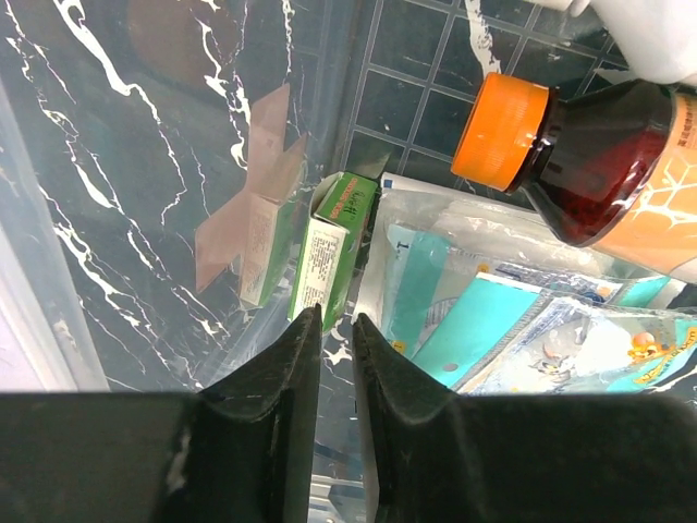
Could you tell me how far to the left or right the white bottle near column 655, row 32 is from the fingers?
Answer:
It's 2.4 in to the right.
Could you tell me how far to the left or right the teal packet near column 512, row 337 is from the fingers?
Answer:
It's 2.2 in to the right.
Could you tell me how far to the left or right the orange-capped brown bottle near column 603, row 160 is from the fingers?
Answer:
It's 2.5 in to the right.
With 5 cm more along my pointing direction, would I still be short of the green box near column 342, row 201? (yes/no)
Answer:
no
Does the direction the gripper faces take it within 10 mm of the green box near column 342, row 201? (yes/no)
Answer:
no
